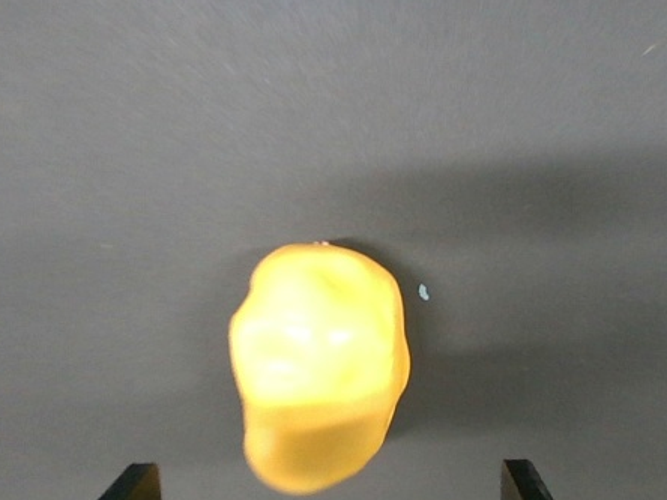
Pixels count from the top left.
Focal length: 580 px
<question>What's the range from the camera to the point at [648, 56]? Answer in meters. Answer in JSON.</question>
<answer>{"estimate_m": 0.201}</answer>
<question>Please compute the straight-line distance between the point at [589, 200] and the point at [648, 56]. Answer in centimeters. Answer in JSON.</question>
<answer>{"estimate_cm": 5.4}</answer>
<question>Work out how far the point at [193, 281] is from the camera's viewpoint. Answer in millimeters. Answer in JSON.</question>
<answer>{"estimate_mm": 241}</answer>
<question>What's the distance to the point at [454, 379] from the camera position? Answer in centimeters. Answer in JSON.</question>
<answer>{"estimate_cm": 23.7}</answer>
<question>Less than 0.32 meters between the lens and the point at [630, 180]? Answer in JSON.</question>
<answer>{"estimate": true}</answer>
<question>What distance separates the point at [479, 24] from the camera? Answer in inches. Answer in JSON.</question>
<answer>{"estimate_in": 8.1}</answer>
